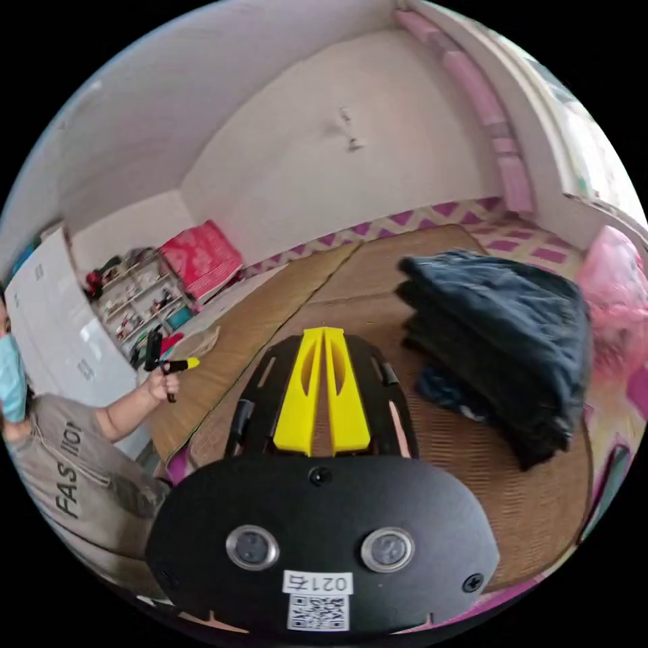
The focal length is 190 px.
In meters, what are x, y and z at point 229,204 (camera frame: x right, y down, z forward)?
(-1.711, -2.230, 2.708)

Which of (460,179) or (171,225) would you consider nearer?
(460,179)

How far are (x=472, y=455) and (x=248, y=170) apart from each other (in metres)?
3.642

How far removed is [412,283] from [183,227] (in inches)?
182.01

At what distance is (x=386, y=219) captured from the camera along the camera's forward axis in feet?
6.404

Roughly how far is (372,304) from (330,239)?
6.312 ft

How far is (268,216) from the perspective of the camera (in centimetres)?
261.4

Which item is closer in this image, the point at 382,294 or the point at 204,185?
the point at 382,294

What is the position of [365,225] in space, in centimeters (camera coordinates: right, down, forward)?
(46.6, -128.6, 211.0)

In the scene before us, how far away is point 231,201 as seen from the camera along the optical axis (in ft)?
8.676

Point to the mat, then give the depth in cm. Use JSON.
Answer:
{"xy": [466, 466], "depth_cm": 26.5}

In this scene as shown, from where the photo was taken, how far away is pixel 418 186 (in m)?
1.585

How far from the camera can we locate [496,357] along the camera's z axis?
0.874 ft

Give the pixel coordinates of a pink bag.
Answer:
(617, 283)

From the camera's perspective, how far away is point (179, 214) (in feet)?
9.515

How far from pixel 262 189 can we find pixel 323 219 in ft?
3.713

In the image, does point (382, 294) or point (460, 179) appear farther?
point (460, 179)

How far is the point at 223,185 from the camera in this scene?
8.140ft

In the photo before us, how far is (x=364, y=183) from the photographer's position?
1.831 m
